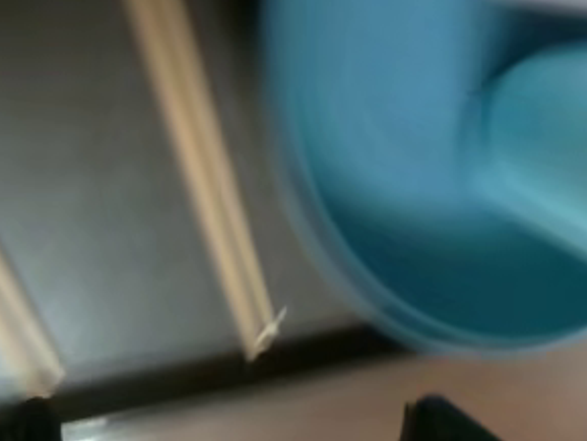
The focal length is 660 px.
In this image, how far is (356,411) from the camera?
269 mm

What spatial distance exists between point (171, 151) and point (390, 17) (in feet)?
0.280

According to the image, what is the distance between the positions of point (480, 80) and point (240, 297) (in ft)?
0.377

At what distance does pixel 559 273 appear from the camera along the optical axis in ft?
0.802

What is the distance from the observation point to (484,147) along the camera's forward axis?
0.227m

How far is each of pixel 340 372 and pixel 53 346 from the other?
11.0cm

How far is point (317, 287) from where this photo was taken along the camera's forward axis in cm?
24.1

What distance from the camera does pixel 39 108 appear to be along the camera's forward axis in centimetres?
18.3

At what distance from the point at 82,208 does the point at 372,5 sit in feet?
0.373

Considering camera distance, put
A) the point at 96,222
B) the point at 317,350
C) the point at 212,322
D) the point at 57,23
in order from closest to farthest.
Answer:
the point at 57,23 → the point at 96,222 → the point at 212,322 → the point at 317,350

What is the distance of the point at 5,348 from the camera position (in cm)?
19.8

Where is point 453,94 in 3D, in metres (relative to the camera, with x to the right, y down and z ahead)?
(0.056, -0.045, 0.238)

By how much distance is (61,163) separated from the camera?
0.190m

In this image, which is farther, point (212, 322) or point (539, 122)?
point (212, 322)

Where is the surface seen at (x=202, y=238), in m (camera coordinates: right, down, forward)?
(-0.031, 0.006, 0.216)

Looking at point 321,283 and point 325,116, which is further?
point 321,283

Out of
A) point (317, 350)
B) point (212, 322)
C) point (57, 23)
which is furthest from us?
point (317, 350)

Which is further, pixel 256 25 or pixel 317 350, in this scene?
pixel 317 350

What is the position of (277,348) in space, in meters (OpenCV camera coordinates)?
(-0.007, 0.046, 0.241)

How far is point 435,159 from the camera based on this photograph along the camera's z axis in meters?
0.243

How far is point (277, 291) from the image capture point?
234mm

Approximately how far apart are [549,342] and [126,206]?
143mm

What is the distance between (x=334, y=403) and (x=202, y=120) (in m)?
0.126
